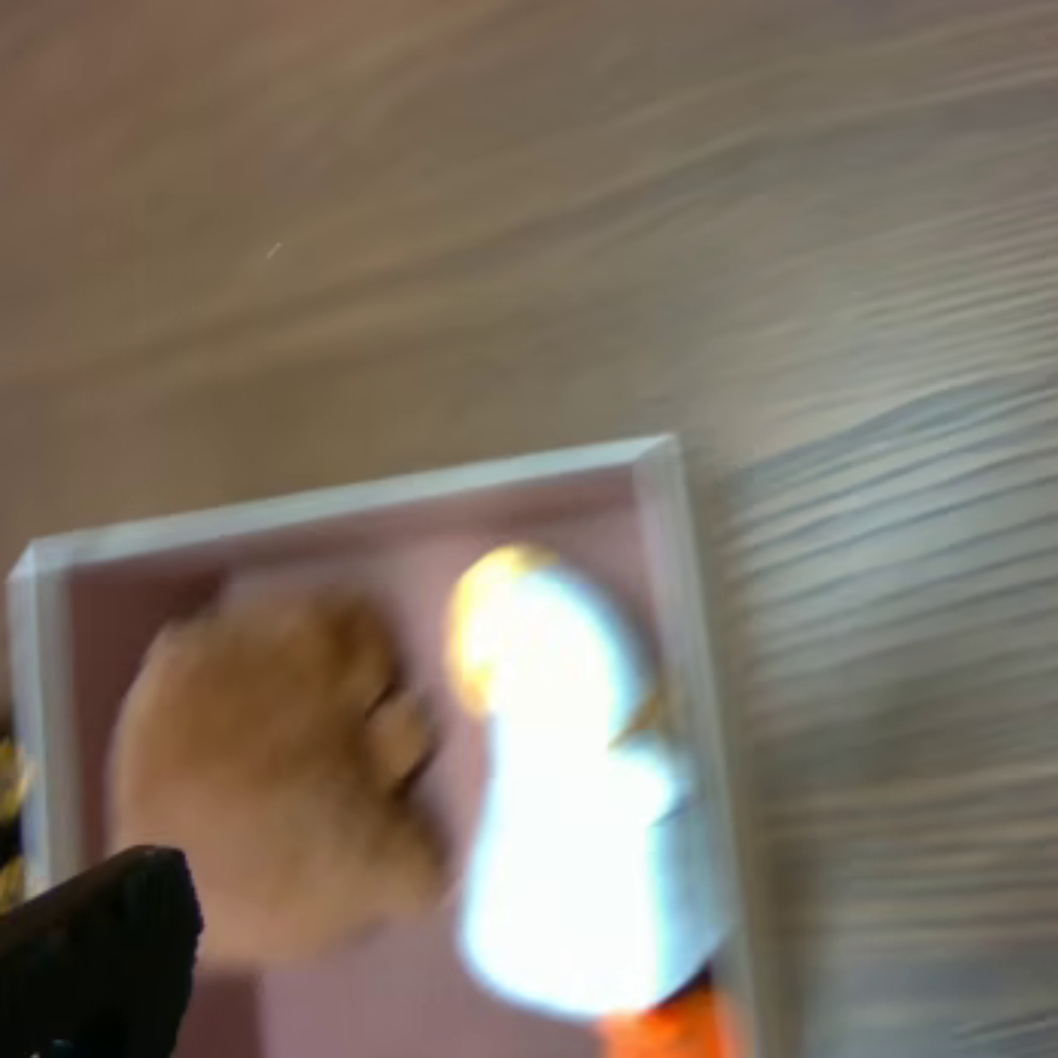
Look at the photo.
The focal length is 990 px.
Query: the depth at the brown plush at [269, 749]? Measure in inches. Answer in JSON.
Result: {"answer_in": 11.1}
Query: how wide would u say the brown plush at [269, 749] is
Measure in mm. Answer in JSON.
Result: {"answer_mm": 91}
